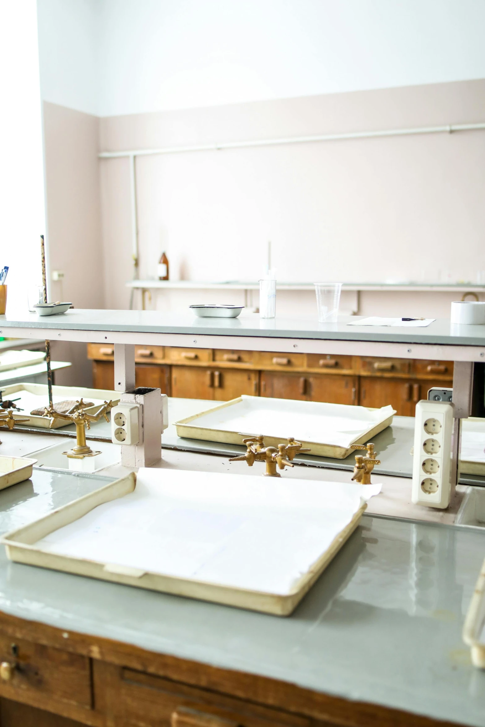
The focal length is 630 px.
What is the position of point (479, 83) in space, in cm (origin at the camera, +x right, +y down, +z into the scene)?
(145, -171, 385)

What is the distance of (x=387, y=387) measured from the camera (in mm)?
3703

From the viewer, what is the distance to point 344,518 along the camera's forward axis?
3.76 feet

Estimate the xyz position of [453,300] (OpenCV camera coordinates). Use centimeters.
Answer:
(137, -41, 408)

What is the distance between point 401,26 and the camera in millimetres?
3986

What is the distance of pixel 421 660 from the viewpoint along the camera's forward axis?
777 mm

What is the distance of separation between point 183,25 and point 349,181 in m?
1.69

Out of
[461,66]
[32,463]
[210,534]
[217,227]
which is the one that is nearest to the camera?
[210,534]

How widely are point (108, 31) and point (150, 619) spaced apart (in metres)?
4.85

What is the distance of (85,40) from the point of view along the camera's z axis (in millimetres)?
4598

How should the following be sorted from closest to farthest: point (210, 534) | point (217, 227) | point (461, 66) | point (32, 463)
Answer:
point (210, 534) < point (32, 463) < point (461, 66) < point (217, 227)

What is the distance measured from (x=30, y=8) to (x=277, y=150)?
1839mm

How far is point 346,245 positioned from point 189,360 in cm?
131

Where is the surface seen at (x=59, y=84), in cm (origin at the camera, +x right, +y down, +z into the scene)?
(-126, -193, 435)

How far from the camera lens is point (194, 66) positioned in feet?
14.8

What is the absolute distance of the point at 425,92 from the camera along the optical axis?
13.0 ft

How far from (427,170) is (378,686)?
380 cm

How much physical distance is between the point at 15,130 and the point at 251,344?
3.68 meters

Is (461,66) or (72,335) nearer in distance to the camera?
(72,335)

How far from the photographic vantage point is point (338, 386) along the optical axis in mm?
3811

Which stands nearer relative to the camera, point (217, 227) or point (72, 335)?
point (72, 335)

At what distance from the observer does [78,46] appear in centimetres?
452
